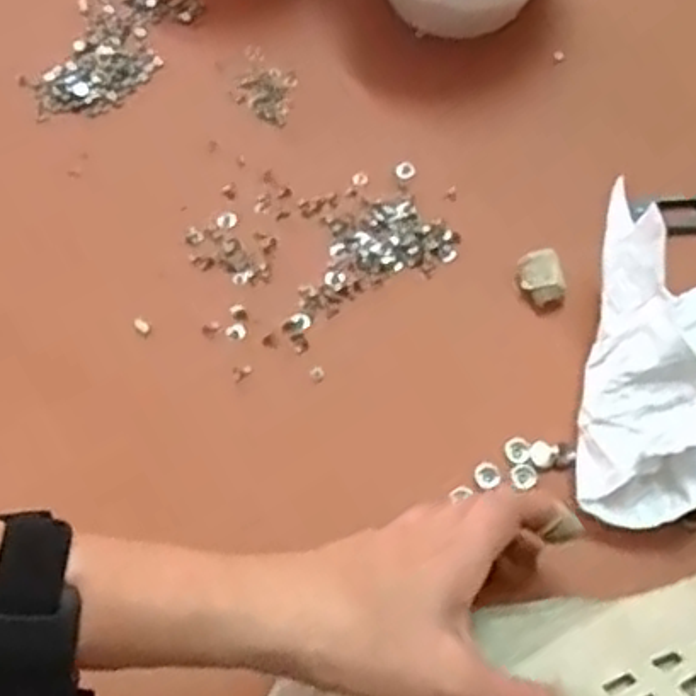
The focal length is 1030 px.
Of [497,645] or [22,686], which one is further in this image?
[497,645]

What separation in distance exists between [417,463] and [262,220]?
15.2cm

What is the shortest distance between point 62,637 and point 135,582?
0.03 meters

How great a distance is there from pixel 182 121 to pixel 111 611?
31.3 cm

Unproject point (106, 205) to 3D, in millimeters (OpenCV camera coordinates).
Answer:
(-131, -78, 566)

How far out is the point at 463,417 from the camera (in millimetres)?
550

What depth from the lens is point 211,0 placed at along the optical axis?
59.8 cm

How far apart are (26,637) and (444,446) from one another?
0.27 metres

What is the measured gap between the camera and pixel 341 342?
0.53 metres

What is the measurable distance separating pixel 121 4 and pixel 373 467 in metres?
0.30

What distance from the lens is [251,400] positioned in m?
0.52

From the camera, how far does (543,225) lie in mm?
541

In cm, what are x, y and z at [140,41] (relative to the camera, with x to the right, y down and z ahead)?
(-11.9, -17.6, 59.0)

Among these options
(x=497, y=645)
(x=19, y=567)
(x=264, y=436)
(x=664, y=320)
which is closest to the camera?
(x=19, y=567)

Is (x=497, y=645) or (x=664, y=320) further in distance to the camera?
(x=664, y=320)

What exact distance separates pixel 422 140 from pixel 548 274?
11.0 centimetres

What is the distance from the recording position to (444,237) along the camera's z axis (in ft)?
1.77

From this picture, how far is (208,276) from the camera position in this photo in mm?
538

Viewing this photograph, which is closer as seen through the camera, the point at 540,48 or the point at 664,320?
the point at 664,320

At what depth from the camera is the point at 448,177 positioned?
557 mm

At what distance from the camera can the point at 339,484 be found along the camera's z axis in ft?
1.76

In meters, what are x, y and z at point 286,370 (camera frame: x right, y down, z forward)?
(-0.031, 0.011, 0.524)

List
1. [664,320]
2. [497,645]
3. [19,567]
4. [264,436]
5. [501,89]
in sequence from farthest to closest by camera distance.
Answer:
[501,89] → [264,436] → [664,320] → [497,645] → [19,567]
